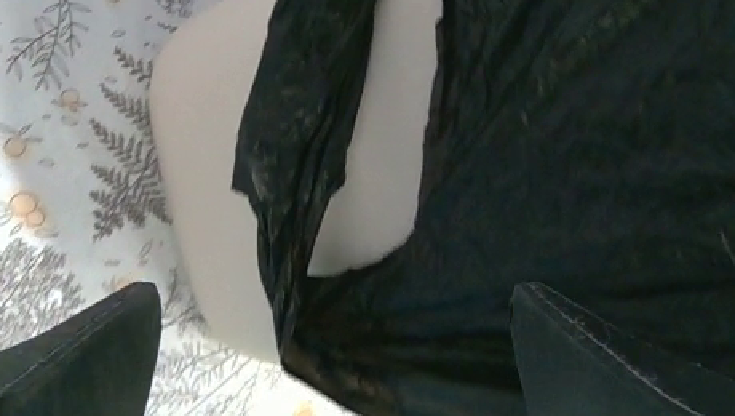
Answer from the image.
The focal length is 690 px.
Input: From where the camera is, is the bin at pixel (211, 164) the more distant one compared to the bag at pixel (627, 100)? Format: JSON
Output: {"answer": true}
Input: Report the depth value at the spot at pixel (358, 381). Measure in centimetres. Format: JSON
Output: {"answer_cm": 21.9}
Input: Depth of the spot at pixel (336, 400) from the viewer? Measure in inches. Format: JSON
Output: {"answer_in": 8.9}
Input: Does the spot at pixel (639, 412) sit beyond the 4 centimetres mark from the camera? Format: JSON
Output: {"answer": true}
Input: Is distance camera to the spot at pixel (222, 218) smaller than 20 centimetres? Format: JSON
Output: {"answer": false}
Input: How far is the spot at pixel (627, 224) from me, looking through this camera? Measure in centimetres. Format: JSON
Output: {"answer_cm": 16.0}
